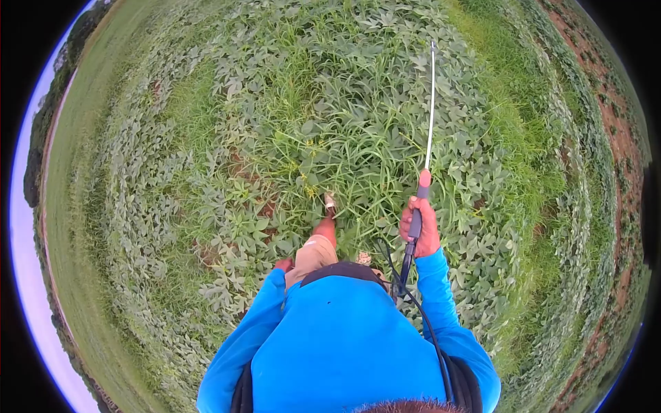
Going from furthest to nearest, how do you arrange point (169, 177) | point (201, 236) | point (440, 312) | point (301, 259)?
point (169, 177) > point (201, 236) > point (301, 259) > point (440, 312)

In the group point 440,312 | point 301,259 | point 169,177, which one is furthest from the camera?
point 169,177

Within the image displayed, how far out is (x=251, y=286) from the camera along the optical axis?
1140mm

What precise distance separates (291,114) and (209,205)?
2.481ft

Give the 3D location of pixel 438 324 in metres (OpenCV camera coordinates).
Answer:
(0.220, 0.237, 0.339)

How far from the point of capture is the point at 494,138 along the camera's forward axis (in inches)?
35.96

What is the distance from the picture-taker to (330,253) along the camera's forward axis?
771 millimetres

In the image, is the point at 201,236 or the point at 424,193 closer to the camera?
the point at 424,193

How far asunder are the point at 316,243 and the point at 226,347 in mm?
529

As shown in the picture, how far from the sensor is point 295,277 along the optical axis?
0.63 meters

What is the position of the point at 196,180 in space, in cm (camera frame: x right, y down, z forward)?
(-92.7, -18.8, 125.1)

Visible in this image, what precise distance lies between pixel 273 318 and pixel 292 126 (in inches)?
33.59

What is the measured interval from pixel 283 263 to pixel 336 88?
36.45 inches

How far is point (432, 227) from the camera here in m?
0.36

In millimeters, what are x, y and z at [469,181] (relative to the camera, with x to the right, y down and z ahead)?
(747, -145, 957)

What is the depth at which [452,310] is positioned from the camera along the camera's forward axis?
353 mm

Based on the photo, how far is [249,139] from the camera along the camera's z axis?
112.1cm

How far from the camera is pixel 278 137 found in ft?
3.64

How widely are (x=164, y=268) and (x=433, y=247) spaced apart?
1937 millimetres

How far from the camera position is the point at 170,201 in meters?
1.34

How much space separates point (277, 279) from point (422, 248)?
0.45 metres

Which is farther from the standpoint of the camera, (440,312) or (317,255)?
(317,255)

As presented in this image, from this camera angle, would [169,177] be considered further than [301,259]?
Yes
